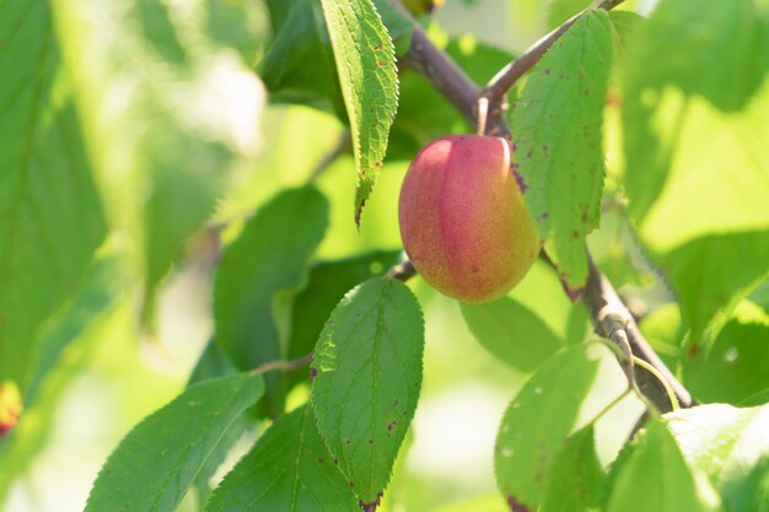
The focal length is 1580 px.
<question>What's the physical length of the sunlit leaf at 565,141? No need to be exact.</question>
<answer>approximately 0.06 meters</answer>
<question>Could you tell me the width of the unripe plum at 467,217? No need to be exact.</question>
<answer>approximately 0.03 meters</answer>
